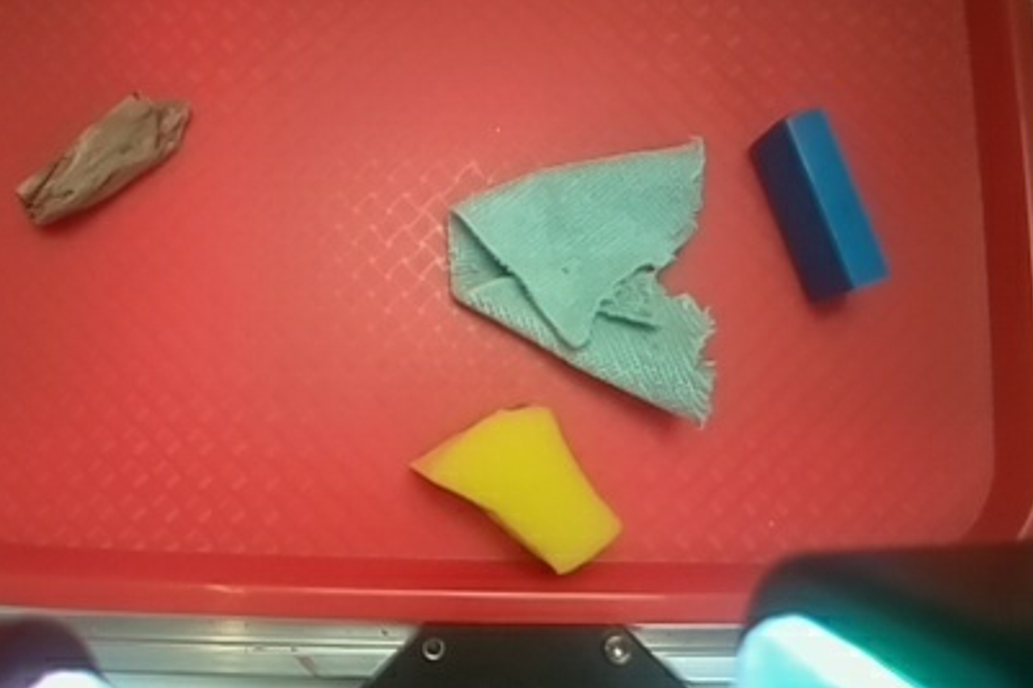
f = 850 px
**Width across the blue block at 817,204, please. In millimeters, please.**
about 28 millimeters

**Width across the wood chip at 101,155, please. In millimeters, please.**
about 22 millimeters

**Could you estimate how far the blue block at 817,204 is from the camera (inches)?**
about 10.7 inches

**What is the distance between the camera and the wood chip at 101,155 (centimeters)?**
about 27.7 centimeters

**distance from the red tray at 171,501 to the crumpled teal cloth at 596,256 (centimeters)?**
about 16.3 centimeters

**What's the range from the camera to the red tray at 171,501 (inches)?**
about 11.2 inches

